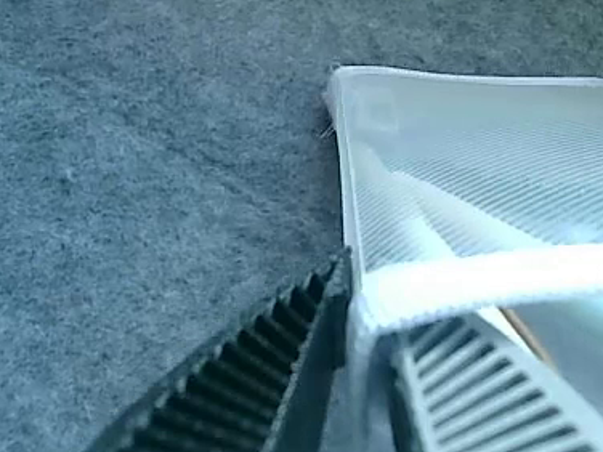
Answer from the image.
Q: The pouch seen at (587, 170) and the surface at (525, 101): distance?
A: Roughly 4.8 centimeters.
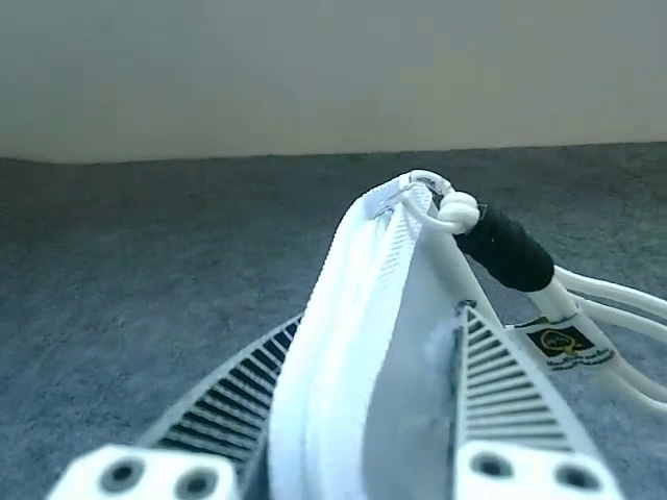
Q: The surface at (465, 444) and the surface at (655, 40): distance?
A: Roughly 53.3 centimeters.
